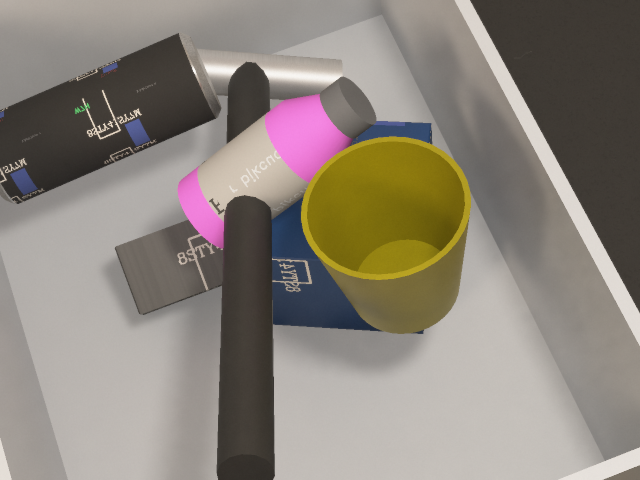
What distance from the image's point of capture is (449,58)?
0.806 m

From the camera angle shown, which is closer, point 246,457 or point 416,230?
point 246,457

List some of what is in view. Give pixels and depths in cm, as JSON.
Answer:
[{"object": "can", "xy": [103, 117], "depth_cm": 79.3}, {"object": "cup", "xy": [391, 230], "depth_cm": 75.8}]

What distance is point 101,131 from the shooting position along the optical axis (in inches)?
31.30

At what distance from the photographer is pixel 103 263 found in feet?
2.897

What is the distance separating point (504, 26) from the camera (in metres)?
0.943

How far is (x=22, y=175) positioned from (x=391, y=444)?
10.12 inches

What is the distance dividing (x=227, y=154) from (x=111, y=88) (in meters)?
0.090

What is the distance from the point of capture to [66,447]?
82.8 centimetres

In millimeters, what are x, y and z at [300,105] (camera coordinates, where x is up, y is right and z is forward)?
(69, -10, 736)

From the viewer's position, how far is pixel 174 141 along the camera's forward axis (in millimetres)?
921

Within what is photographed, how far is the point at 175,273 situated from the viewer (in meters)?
0.826

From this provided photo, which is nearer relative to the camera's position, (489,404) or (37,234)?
(489,404)

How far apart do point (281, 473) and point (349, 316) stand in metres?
0.098

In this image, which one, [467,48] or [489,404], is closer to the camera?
[467,48]

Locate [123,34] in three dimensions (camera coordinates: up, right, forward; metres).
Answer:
(0.126, -0.121, 0.876)

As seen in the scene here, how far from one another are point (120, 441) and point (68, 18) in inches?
9.88

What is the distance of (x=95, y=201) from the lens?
90.5 cm
